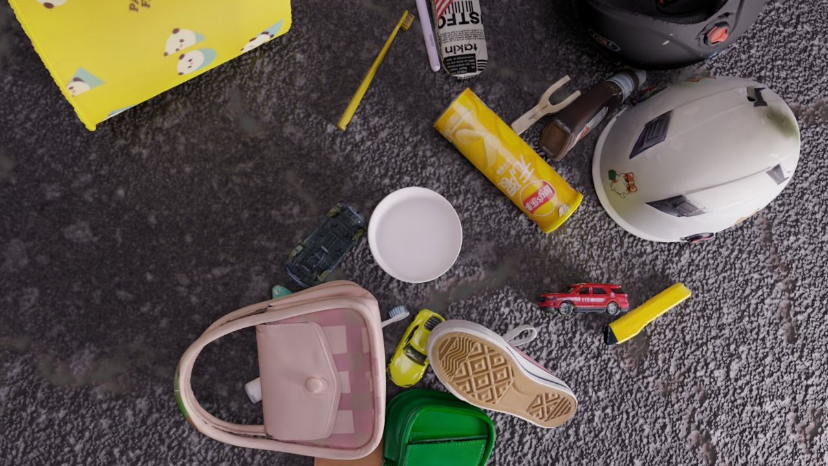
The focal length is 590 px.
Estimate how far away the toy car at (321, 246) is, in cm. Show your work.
Edge pixels: (355, 209), (294, 281)
Physical span across the line of sight: about 12.0 cm
Apparent span = sqrt((355 - 294)^2 + (281 - 209)^2) = 94 px
Distance from the camera = focal length * physical span / apparent span = 590 * 12.0 / 94 = 75.3 cm
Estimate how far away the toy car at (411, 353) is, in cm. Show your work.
Edge pixels: (436, 312), (396, 385)
Physical span across the line of sight: about 10.6 cm
Apparent span = sqrt((436 - 396)^2 + (385 - 312)^2) = 83 px
Distance from the camera = focal length * physical span / apparent span = 590 * 10.6 / 83 = 75.3 cm
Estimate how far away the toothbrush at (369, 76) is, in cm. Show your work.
Edge pixels: (410, 13), (339, 130)
Physical span across the line of sight: about 18.3 cm
Apparent span = sqrt((410 - 339)^2 + (130 - 13)^2) = 137 px
Distance from the camera = focal length * physical span / apparent span = 590 * 18.3 / 137 = 78.8 cm
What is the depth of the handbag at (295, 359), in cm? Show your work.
Edge pixels: (174, 378), (386, 378)
Physical span across the line of sight: about 24.3 cm
Apparent span = 386 - 174 = 212 px
Distance from the camera = focal length * physical span / apparent span = 590 * 24.3 / 212 = 67.6 cm
